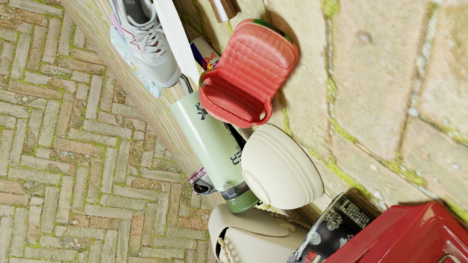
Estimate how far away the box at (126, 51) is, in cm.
79.6
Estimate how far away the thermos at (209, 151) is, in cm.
60.4
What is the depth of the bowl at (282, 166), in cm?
54.2
